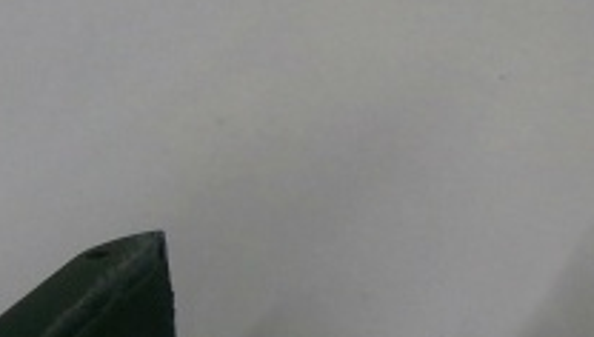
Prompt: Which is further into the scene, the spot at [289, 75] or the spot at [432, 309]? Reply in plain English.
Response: The spot at [289, 75], by depth.

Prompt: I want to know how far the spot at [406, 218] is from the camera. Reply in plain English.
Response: I'd say 136 mm.

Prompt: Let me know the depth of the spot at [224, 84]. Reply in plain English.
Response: 156 mm, roughly.

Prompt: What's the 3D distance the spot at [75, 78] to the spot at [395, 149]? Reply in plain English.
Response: About 76 mm.

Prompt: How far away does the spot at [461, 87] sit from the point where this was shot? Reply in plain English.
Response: The camera is 160 mm from the spot at [461, 87].

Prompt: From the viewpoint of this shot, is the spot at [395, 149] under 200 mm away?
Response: Yes

